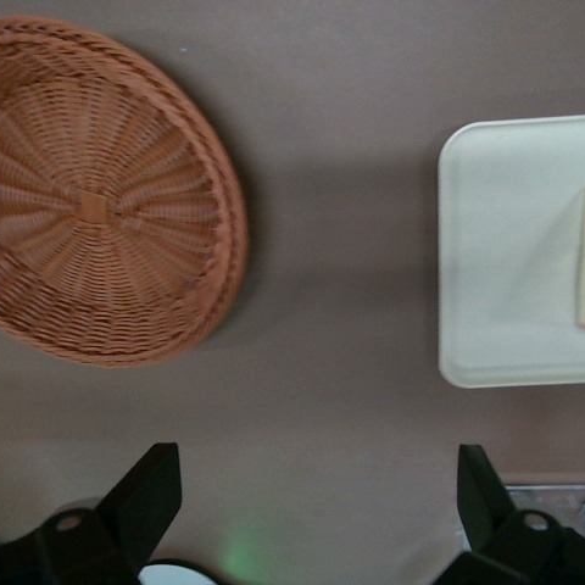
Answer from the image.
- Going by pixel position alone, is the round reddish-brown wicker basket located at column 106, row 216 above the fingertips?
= yes
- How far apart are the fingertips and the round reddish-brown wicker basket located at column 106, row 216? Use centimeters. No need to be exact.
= 37
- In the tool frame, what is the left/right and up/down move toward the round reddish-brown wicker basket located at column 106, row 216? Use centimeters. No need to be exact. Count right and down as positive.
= -22, -8
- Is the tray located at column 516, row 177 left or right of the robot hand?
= right
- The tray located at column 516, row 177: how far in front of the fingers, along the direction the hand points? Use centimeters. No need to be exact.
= 28
